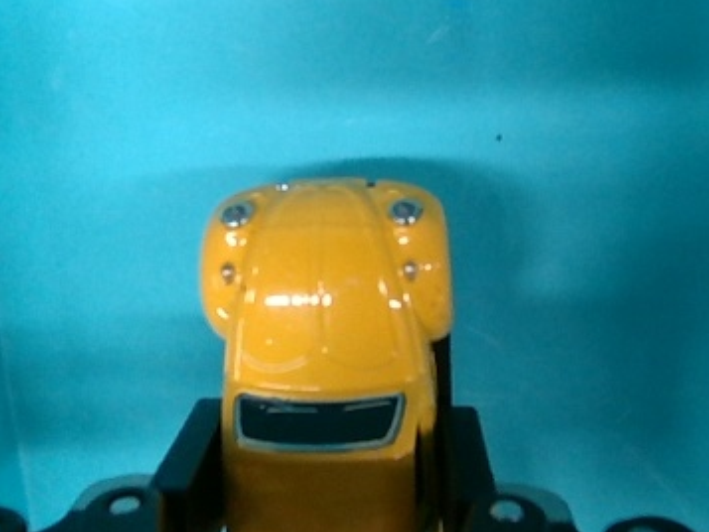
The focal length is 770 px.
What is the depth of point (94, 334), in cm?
20.5
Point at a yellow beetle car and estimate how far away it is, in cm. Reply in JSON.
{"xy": [326, 274], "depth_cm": 13.9}
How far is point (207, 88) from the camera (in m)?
0.185
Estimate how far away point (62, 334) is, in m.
0.206
